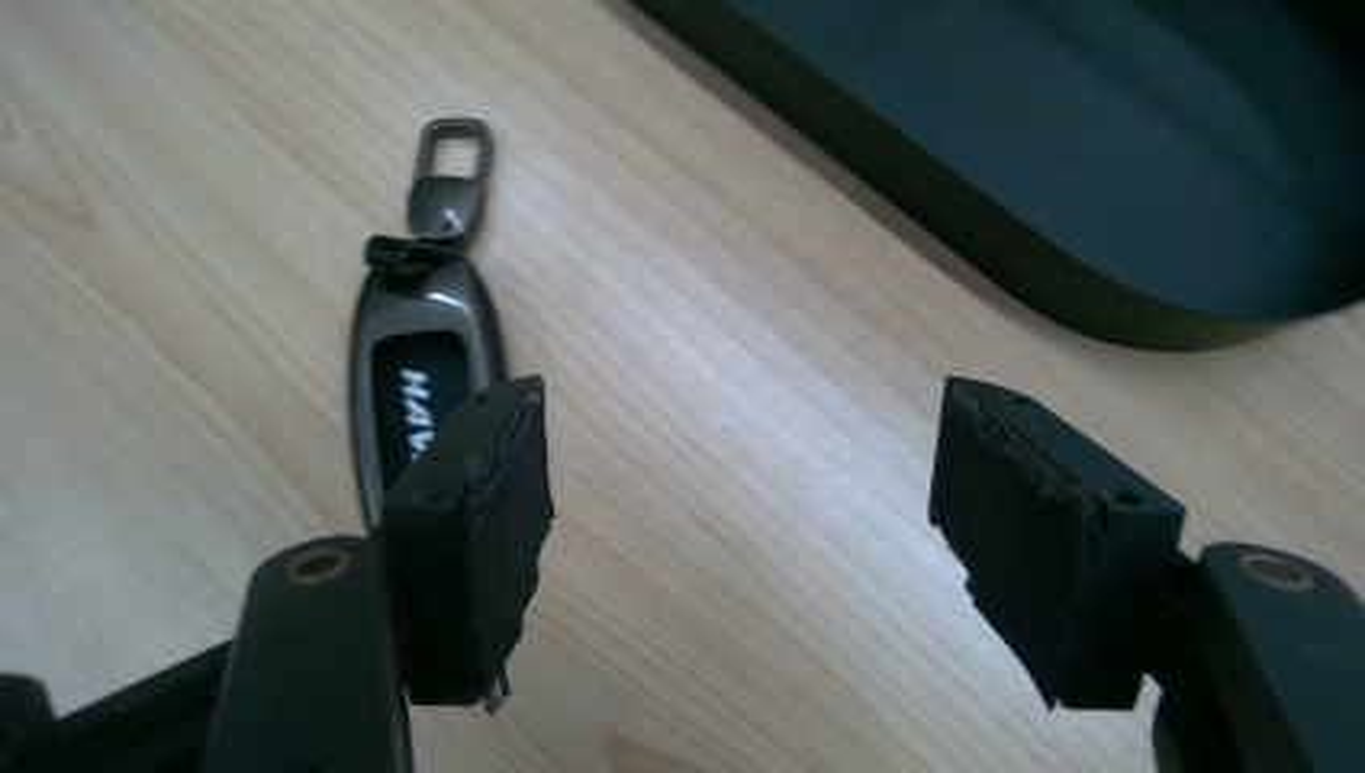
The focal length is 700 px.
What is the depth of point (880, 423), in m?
0.20
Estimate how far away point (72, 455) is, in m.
0.19
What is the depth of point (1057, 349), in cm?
20.4
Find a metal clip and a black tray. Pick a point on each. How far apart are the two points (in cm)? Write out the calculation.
Metal clip: pixel (442, 201), depth ≈ 20.1 cm
Black tray: pixel (1115, 143), depth ≈ 22.0 cm
Offset across the image ≈ 20.7 cm
Depth offset = 22.0 - 20.1 = 1.9 cm
Distance = √(offset across the image² + depth offset²) = √(20.7² + 1.9²) = 20.8 cm
